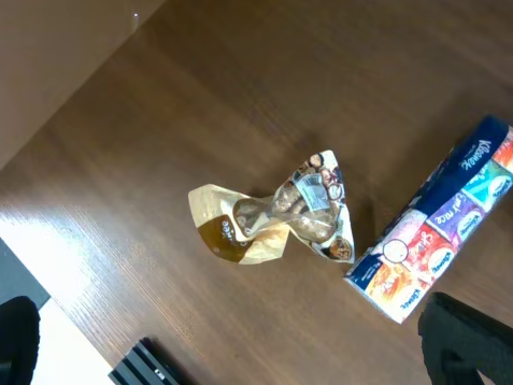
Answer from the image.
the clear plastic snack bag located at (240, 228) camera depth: 0.441 metres
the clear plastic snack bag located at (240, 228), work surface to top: 0.060 metres
